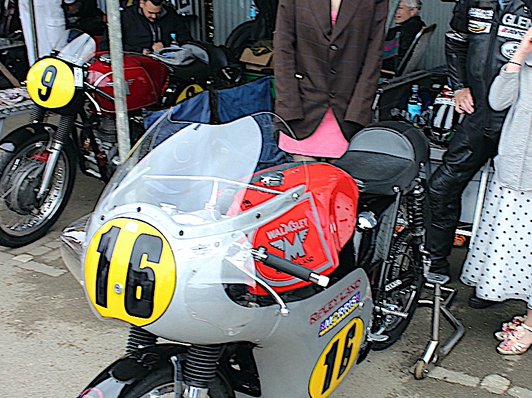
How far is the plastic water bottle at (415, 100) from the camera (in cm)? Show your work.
Edge pixels: (414, 83), (414, 122)
Physical size ≈ 28.1 cm
Size in pixels = 122 - 83 = 39 px
Focal length ≈ 810 px
Depth = focal length × physical size / size in pixels = 810 × 28.1 / 39 = 583.6 cm
